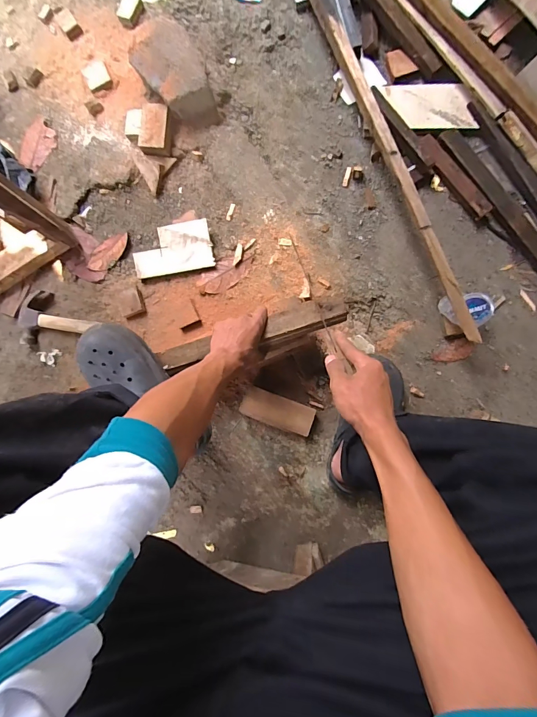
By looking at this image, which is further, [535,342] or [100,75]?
[100,75]

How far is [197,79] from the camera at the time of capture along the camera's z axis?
75.3cm

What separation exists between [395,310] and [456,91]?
0.463 m

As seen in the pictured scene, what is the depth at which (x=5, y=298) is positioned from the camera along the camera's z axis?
84.6cm

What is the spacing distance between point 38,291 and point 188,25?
2.388ft

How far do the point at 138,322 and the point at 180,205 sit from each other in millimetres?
288

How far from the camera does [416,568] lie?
28.8cm

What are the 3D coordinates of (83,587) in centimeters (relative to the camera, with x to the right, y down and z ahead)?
(-10.3, 12.8, 19.9)

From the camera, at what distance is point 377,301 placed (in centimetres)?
76.1

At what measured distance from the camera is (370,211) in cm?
76.2

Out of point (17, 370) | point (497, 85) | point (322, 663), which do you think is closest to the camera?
point (322, 663)

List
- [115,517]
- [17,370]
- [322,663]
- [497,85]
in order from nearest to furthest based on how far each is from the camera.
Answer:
[115,517] < [322,663] < [497,85] < [17,370]

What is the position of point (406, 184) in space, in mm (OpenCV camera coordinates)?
(263, -331, 677)

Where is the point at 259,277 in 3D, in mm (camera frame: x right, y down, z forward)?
(-20, -176, 781)

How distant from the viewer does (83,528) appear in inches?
8.85

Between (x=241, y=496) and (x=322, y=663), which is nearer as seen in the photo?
(x=322, y=663)

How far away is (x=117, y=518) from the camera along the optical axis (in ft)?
0.796

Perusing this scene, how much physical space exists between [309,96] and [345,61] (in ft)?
0.354

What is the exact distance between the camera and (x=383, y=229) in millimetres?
758

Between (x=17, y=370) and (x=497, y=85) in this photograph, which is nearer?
(x=497, y=85)

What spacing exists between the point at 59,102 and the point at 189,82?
36.4 centimetres

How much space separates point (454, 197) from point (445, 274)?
20.8 centimetres

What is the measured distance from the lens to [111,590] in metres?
0.215
